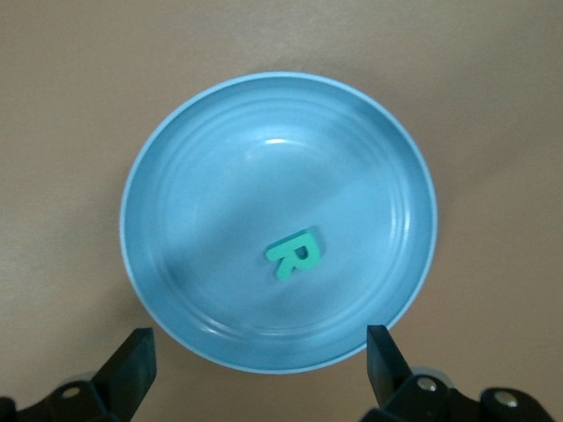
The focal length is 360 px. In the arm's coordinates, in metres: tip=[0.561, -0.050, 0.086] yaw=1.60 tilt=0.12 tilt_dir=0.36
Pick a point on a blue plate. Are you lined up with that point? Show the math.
Blue plate: pixel (278, 219)
Where the gripper would land: (263, 258)
Gap right in the picture: about 0.012 m
Gap up in the picture: about 0.028 m
Picture right, in the arm's axes = (cos(yaw), sin(yaw)) = (cos(1.60), sin(1.60)) = (-0.029, 1.000)
Picture up, in the arm's axes = (-sin(yaw), cos(yaw)) = (-1.000, -0.029)
Move = gap right * picture right + gap up * picture up = 0.012 * (-0.029, 1.000) + 0.028 * (-1.000, -0.029) = (-0.028, 0.011) m
New position = tip + move = (0.561, -0.050) + (-0.028, 0.011) = (0.533, -0.039) m
Length of the move = sqrt((-0.028)^2 + 0.011^2) = 0.030 m
Lined up (within 0.02 m)? 0.030 >= 0.02, so no
